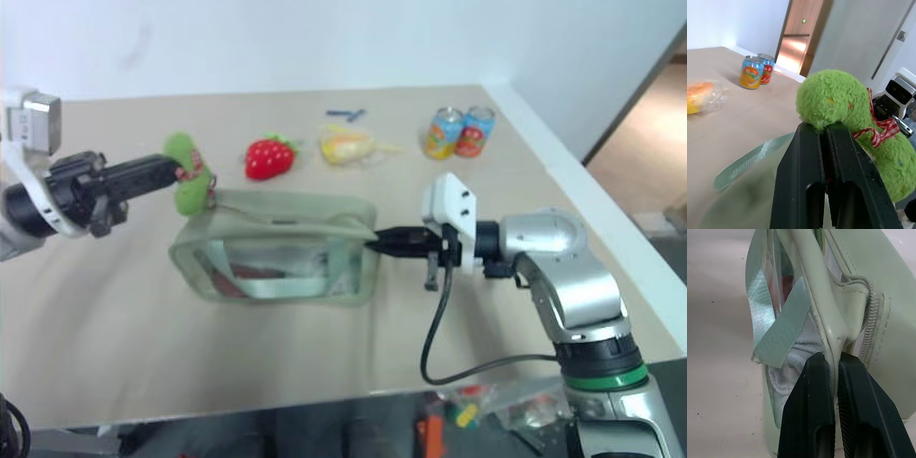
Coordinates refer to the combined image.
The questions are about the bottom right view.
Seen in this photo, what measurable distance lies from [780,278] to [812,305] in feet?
0.291

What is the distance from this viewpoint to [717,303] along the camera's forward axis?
0.919ft

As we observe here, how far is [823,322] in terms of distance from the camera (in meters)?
0.084

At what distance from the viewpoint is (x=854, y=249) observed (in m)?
0.117

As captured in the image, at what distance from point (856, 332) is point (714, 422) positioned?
15.3cm

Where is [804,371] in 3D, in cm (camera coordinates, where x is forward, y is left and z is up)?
(7.5, -0.1, -1.0)

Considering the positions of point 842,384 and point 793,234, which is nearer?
point 842,384

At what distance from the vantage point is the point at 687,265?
32.6 cm

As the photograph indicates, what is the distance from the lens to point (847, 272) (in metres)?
0.104

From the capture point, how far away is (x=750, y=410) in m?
0.195

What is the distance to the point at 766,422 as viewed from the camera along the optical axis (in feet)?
0.620

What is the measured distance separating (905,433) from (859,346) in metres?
0.043

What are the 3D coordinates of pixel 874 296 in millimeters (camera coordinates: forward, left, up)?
(92, -32, 21)

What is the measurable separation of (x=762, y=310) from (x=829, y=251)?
0.094 m

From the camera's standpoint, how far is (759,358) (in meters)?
0.141

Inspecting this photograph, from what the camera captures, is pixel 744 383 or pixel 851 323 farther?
pixel 744 383

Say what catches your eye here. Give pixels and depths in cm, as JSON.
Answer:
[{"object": "fabric", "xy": [797, 360], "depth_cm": 12.9}]
